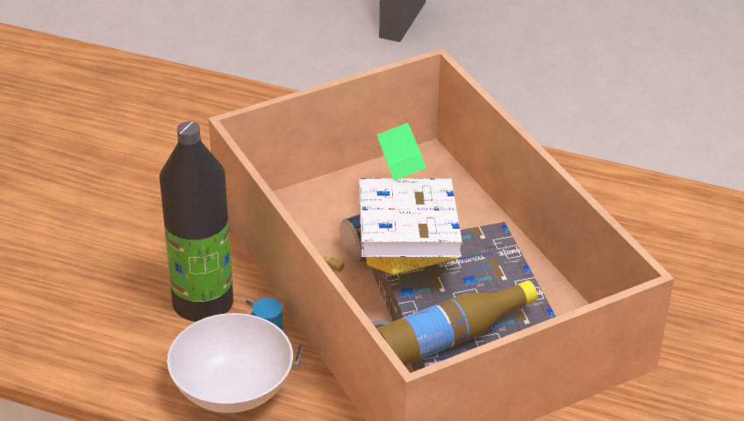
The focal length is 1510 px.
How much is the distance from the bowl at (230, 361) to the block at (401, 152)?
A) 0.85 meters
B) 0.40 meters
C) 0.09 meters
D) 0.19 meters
B) 0.40 meters
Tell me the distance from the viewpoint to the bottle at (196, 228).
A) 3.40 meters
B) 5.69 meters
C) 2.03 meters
C) 2.03 meters
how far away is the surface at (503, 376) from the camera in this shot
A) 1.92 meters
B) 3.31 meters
A) 1.92 meters
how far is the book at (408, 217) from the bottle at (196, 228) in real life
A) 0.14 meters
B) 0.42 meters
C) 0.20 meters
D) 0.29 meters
D) 0.29 meters
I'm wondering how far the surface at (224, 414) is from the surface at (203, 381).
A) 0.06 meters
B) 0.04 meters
A) 0.06 meters
